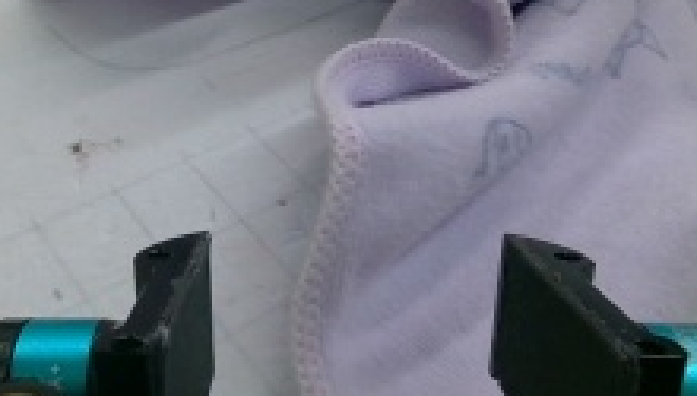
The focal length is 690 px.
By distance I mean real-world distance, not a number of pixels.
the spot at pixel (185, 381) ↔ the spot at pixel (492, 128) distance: 9.8 centimetres
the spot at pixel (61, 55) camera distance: 19.1 centimetres
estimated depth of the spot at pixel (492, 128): 15.5 centimetres
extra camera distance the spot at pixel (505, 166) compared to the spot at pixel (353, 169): 2.6 centimetres
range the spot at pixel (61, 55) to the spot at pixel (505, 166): 12.4 centimetres
